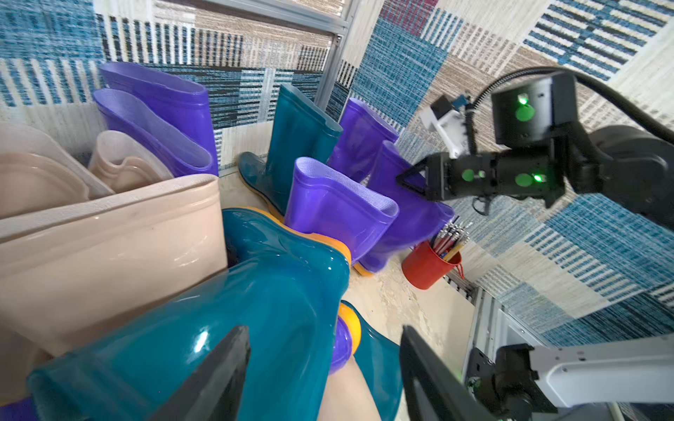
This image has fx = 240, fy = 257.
Query: Is the purple boot located at x=422, y=218 leftwards compared to the claw?
Result: Nope
Query: Is the teal boot located at x=305, y=133 leftwards compared to the claw?
Result: Yep
